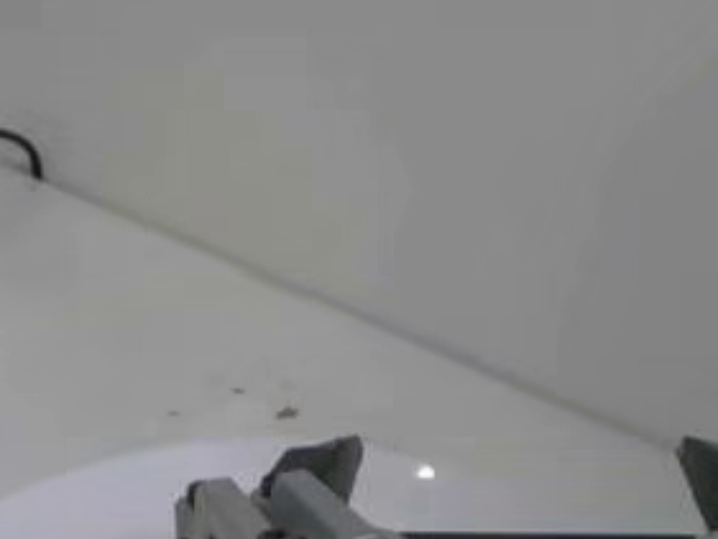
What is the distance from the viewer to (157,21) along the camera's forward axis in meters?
0.603

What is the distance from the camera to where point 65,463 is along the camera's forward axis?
365 millimetres

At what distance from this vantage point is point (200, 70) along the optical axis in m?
0.596

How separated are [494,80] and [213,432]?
26.3 centimetres

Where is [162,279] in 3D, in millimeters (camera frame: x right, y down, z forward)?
(-124, 6, 566)

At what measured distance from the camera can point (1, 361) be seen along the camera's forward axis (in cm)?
42.6

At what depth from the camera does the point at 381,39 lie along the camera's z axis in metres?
0.536

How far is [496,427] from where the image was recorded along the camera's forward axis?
495 millimetres

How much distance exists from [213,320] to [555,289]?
21.2cm

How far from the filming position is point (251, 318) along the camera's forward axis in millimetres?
547

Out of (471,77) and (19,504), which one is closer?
(19,504)

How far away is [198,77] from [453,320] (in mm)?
244

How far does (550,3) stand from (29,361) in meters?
0.341

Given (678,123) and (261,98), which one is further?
(261,98)

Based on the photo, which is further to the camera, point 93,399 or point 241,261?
point 241,261

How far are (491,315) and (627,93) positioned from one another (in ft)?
0.546

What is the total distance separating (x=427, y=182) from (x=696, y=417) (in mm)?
226

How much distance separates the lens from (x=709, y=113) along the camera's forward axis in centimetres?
45.5

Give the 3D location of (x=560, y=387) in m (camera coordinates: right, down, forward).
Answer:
(0.133, 0.077, 0.536)

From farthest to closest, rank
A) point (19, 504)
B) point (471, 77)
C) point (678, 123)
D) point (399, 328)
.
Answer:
1. point (399, 328)
2. point (471, 77)
3. point (678, 123)
4. point (19, 504)

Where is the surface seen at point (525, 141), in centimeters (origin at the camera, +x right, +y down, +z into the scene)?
(10.4, -7.9, 50.7)

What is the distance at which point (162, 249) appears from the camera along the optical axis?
0.612 metres

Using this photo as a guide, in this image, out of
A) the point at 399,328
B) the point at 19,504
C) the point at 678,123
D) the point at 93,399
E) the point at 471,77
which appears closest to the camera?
the point at 19,504
